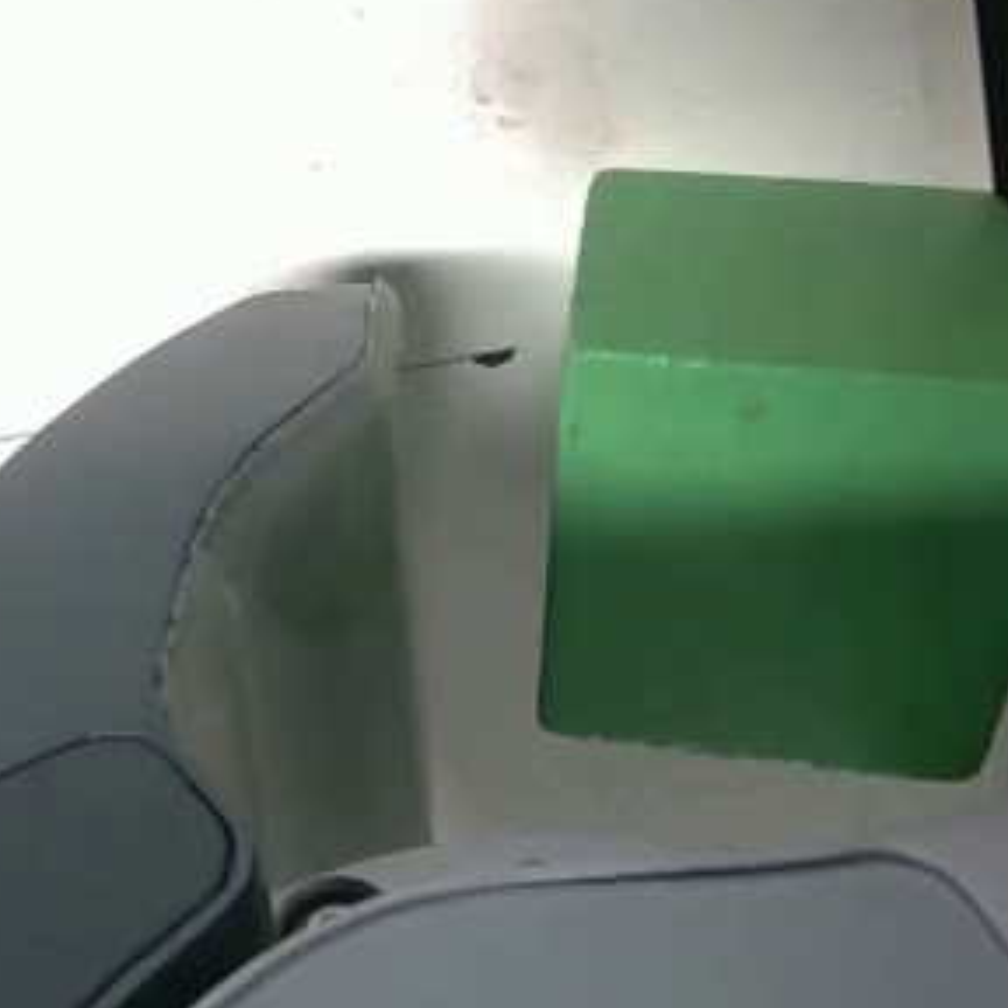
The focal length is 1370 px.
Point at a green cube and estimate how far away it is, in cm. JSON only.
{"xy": [824, 379], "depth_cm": 10.1}
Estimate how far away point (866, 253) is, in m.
0.119
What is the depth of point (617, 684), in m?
0.118
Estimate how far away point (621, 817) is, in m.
0.182
